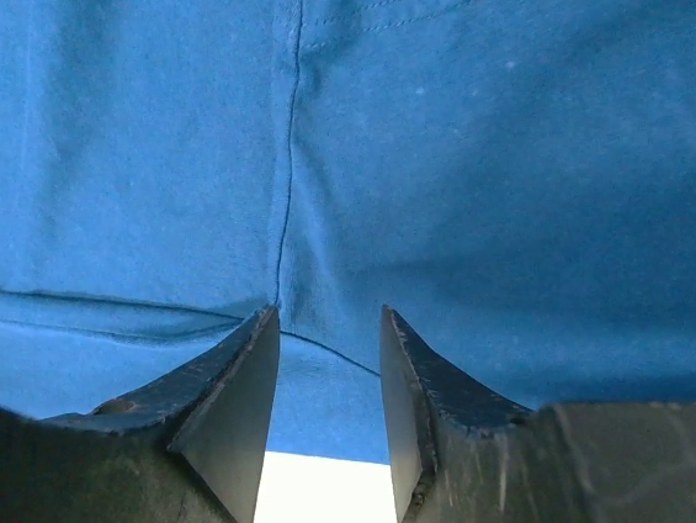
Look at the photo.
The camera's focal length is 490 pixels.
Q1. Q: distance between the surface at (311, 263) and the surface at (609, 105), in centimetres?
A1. Best guess: 10.9 centimetres.

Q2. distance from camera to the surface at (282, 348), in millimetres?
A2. The depth is 201 millimetres.

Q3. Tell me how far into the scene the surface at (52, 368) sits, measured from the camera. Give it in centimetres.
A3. 25.5 centimetres, roughly.

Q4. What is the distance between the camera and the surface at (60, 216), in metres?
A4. I'd say 0.211 metres.

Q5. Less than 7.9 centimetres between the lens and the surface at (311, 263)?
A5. no

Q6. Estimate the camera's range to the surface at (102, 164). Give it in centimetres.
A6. Maybe 19.4 centimetres.

